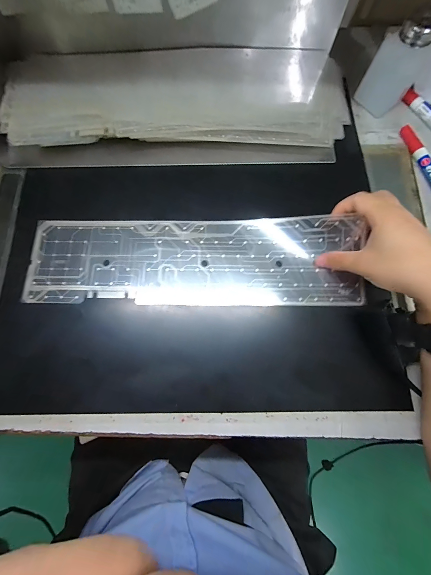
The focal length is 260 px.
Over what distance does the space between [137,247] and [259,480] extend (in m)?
0.42

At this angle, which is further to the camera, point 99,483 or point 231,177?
point 99,483

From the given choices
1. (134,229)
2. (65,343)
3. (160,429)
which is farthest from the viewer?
(134,229)

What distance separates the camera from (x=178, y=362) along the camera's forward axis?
0.979 feet

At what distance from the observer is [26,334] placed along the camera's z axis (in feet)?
1.01

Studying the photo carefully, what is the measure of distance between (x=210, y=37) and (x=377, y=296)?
0.42m

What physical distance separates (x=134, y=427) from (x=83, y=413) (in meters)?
0.06

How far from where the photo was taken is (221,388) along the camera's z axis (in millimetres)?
284

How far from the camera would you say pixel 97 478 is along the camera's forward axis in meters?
0.44

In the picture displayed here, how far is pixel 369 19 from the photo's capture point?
45.7 centimetres

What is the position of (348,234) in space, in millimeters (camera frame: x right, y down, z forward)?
(160, -64, 310)

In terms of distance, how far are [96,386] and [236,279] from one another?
0.21 m

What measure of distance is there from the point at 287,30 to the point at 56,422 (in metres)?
0.57

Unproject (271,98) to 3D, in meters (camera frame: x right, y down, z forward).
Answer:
(0.091, -0.304, 0.414)

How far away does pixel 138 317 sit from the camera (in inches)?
12.27

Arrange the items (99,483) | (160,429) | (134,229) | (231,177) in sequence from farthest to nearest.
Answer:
1. (99,483)
2. (231,177)
3. (134,229)
4. (160,429)

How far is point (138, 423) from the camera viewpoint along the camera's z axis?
280 mm

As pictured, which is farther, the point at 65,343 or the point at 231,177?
the point at 231,177

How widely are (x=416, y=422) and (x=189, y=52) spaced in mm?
573

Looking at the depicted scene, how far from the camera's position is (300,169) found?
14.43 inches

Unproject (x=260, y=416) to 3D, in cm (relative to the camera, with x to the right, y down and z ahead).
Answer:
(4.9, 14.1, 28.1)

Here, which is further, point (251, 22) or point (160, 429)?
point (251, 22)

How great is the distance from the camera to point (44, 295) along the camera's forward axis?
12.41 inches
